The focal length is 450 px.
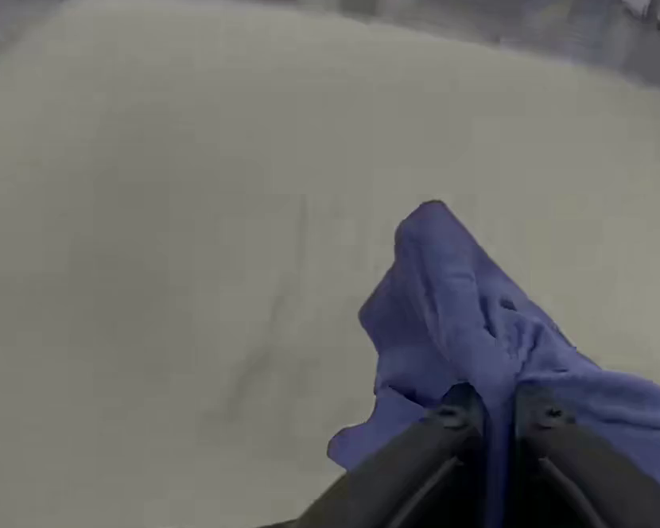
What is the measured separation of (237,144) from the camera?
0.611 meters

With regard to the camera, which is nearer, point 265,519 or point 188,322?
point 265,519

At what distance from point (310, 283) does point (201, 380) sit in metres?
0.143

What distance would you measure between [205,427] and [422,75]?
74.3 cm

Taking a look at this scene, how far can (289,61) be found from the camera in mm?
815

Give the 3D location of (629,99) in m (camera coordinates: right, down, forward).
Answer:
(0.718, -0.406, 0.880)

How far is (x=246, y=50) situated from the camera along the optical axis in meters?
0.842

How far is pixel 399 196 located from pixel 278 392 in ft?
0.952

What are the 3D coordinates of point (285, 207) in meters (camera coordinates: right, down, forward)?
(-0.053, -0.064, 0.528)

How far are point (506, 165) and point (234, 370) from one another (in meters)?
0.479

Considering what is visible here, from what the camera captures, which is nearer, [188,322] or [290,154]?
[188,322]

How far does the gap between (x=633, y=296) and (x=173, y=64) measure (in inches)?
33.06

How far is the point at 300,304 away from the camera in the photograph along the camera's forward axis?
17.17 inches

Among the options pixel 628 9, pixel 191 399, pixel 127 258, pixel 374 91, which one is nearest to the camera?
pixel 191 399

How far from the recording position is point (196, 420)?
35.4 cm

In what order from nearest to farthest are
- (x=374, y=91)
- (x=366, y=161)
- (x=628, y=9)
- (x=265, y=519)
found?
1. (x=265, y=519)
2. (x=366, y=161)
3. (x=374, y=91)
4. (x=628, y=9)

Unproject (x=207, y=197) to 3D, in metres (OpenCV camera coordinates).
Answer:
(-0.147, -0.073, 0.533)

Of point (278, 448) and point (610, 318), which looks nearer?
point (278, 448)

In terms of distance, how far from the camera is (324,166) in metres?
0.588

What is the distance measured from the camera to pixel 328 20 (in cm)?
102.2

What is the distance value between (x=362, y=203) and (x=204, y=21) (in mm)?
716

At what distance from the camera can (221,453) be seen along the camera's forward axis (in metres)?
0.337

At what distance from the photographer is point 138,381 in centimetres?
37.3
